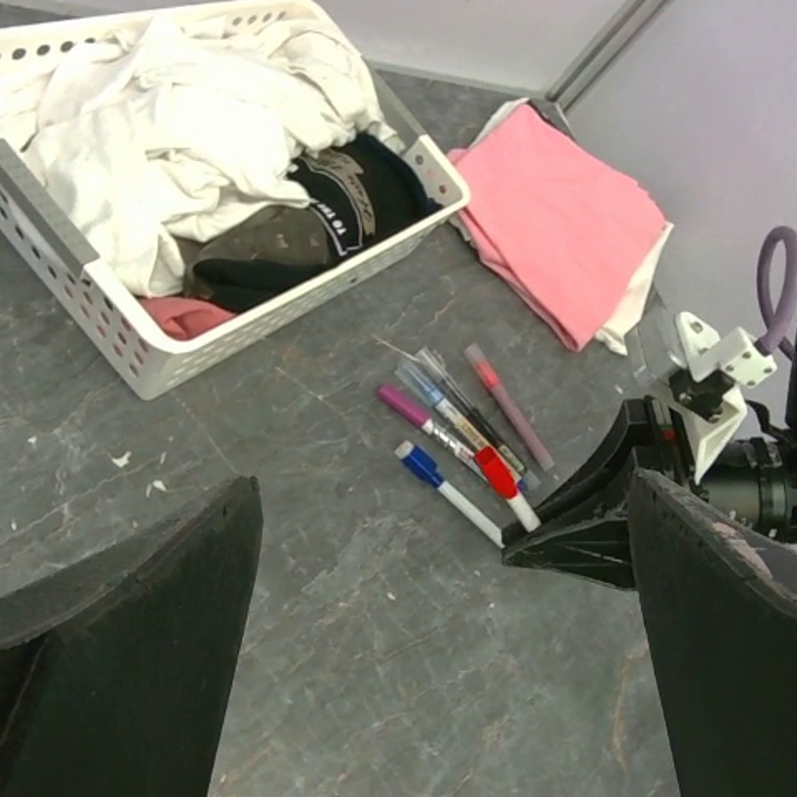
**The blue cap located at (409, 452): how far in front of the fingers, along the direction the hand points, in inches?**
8.4 in

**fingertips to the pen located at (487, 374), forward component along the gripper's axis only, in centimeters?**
31.0 cm

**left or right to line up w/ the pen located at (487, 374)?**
right

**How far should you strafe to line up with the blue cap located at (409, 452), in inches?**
1.1 in to the left

